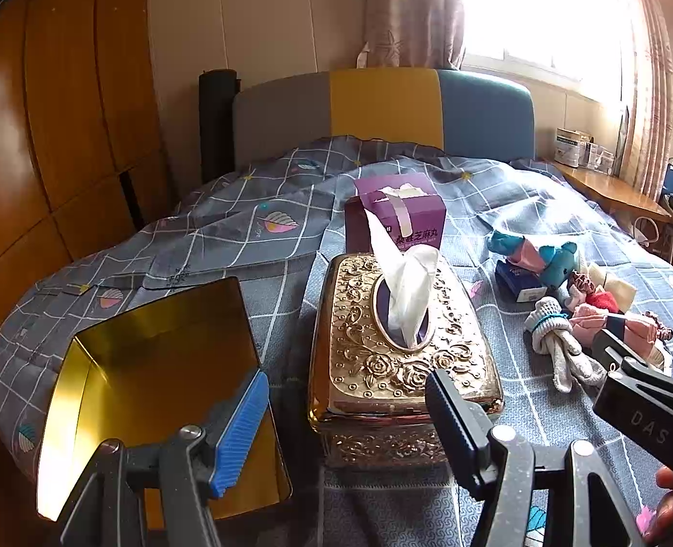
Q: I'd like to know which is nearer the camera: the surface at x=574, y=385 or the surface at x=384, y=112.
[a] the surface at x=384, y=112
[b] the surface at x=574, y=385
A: [b]
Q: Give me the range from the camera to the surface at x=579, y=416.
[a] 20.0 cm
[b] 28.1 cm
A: [a]
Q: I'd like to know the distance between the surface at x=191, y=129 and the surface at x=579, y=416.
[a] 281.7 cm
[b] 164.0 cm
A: [b]
